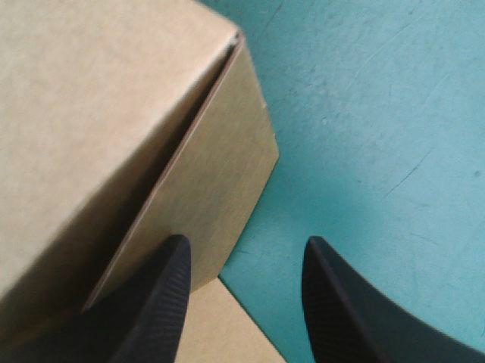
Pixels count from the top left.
**How far are the pincers' tips from the teal-green cover at (x=364, y=113)?
Options: 31.3 centimetres | 17.5 centimetres**
17.5 centimetres

